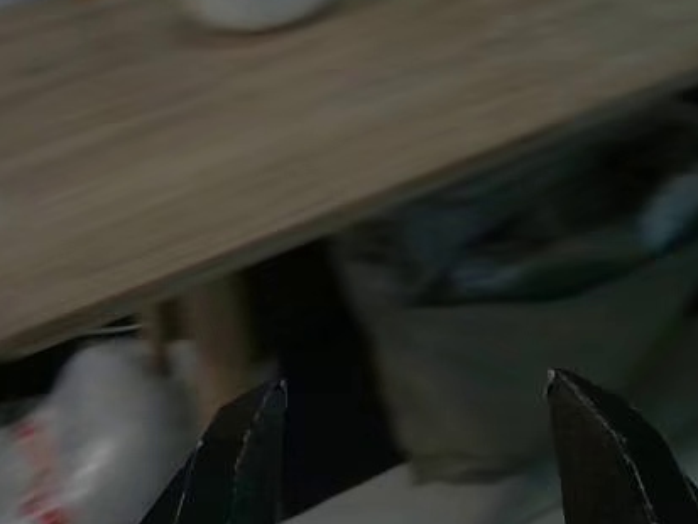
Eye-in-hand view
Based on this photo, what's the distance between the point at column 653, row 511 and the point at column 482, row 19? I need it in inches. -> About 17.7 inches apart.
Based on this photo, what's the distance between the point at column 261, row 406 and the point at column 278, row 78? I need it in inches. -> About 15.4 inches apart.
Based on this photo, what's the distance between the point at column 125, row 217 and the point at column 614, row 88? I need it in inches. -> About 10.4 inches apart.
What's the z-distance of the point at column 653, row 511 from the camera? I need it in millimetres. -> The point at column 653, row 511 sits about 74 millimetres away.
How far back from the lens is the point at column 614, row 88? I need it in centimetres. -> Close to 36.3 centimetres.
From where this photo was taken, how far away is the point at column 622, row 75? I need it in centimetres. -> 37.3 centimetres.
